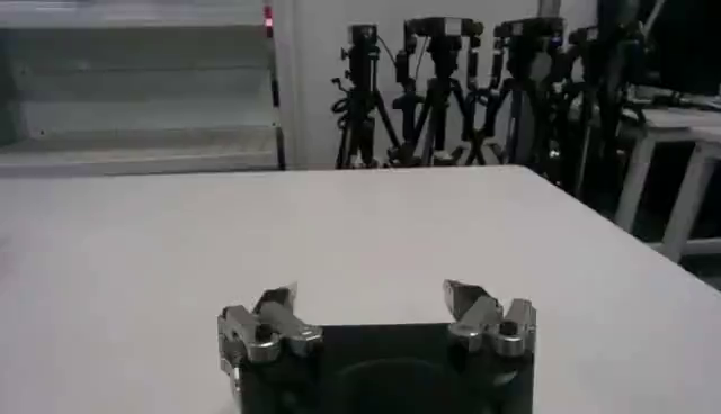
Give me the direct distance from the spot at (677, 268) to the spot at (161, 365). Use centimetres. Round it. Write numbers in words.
forty-eight centimetres
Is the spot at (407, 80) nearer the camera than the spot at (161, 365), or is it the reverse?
the spot at (161, 365)
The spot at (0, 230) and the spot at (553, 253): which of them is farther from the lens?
the spot at (0, 230)
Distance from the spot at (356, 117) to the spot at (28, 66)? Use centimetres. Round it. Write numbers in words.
one hundred twelve centimetres
